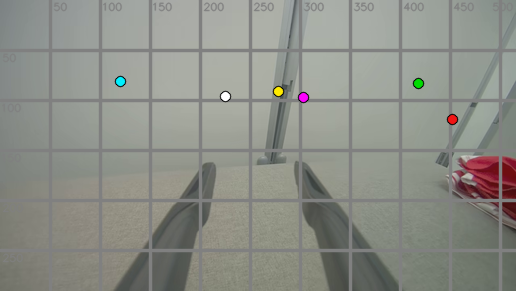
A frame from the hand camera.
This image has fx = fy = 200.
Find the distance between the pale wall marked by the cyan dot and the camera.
About 48.6 cm.
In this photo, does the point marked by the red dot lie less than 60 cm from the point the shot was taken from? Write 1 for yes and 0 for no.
0
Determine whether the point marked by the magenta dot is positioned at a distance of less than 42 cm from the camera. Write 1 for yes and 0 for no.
0
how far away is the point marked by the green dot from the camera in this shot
About 77.9 cm.
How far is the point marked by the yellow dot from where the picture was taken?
About 63.8 cm.
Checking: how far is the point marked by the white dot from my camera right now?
About 58.7 cm.
